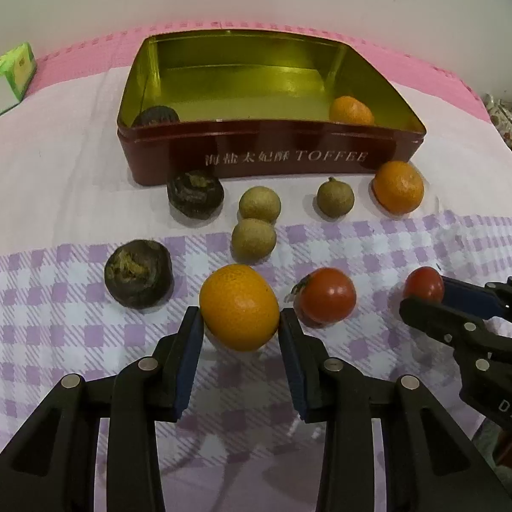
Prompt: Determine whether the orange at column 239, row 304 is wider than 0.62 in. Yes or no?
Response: Yes

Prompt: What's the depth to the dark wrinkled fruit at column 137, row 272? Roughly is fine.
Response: Roughly 5 in from the viewpoint.

